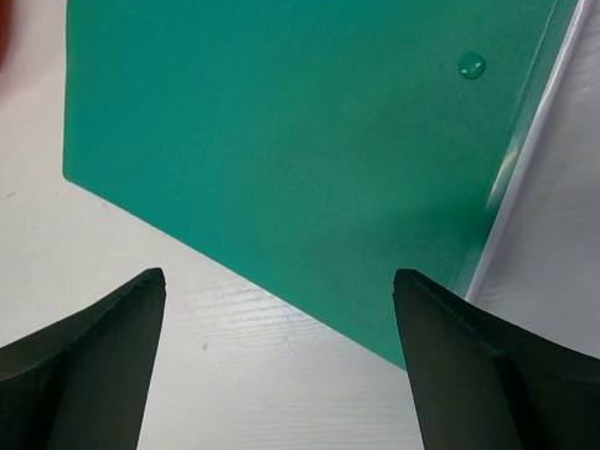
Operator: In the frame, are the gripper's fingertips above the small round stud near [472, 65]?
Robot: no
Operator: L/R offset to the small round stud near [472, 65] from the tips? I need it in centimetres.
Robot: right by 6.4
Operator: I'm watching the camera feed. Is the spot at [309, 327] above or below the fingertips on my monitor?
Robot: below
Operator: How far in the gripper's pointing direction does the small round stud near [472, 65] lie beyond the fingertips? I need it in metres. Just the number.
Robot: 0.056
